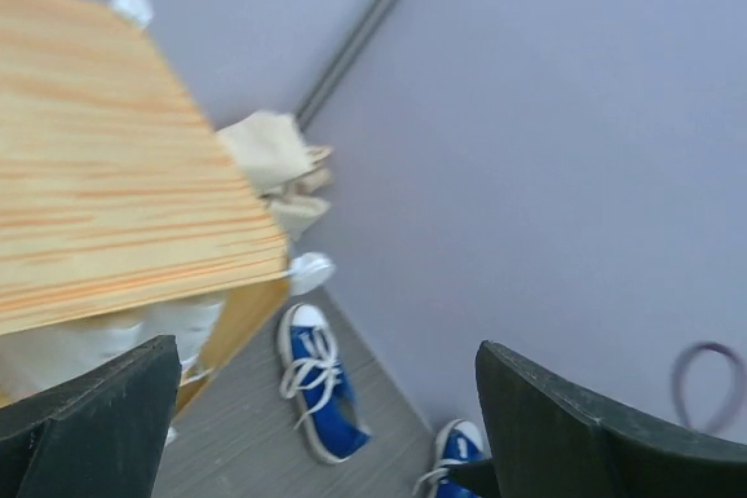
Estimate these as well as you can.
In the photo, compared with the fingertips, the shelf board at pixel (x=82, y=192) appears higher.
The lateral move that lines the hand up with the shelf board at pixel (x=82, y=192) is 14.6cm left.
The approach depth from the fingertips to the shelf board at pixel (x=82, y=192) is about 15.0cm.
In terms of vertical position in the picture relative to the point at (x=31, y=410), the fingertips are further up.
